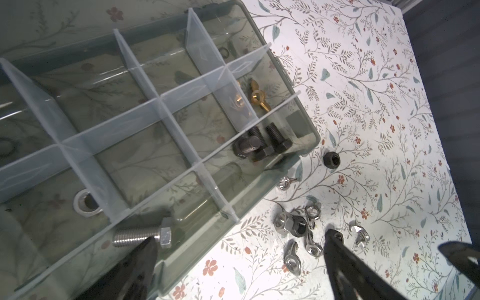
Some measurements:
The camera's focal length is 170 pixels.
* **the brass wing nut at (256, 97) height off gripper centerline, wrist view:** up: 42 mm
* **distance from fingertips to the open case at (307, 135):** 176 mm
* **the brass wing nut at (256, 97) left or right of hand:** right
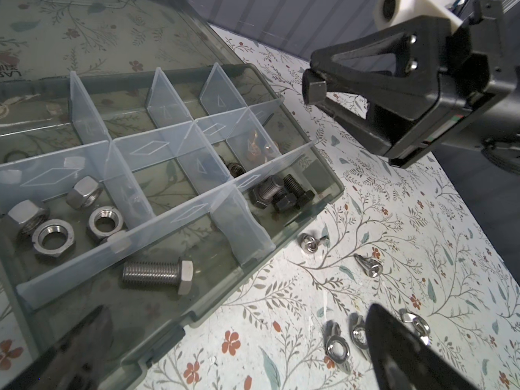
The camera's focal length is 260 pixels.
* **distance from fingertips to the silver screw at (158, 275):** 110 mm
